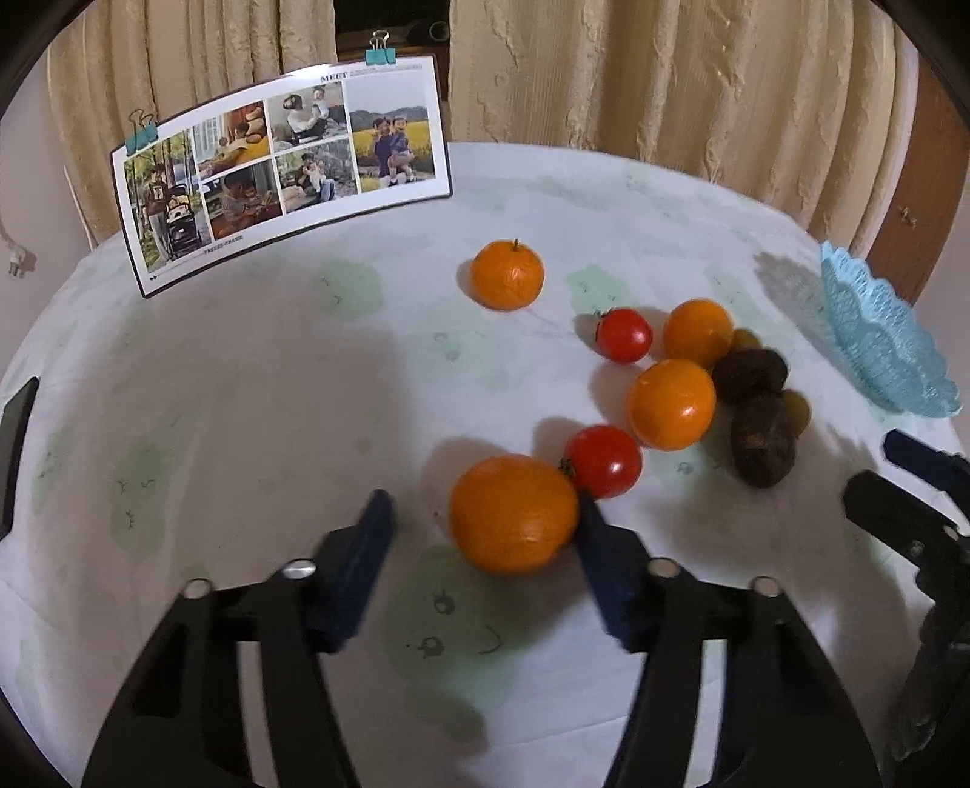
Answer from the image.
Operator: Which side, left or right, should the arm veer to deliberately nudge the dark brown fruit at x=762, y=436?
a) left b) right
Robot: b
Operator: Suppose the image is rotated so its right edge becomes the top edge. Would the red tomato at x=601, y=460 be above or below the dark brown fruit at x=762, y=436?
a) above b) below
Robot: b
